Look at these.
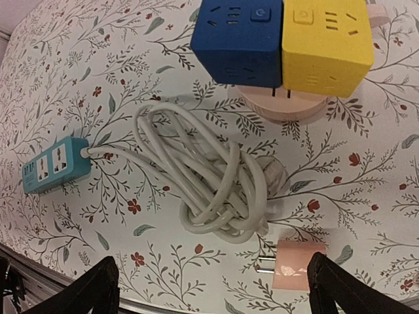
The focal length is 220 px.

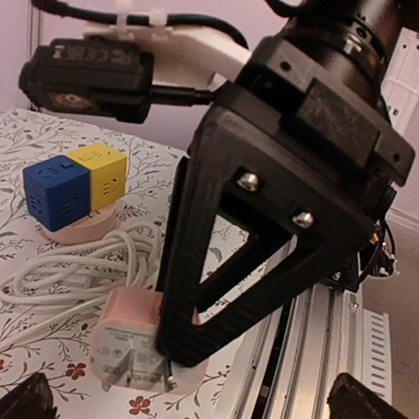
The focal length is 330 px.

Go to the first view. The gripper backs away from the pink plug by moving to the left.
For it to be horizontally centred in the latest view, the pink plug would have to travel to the right.
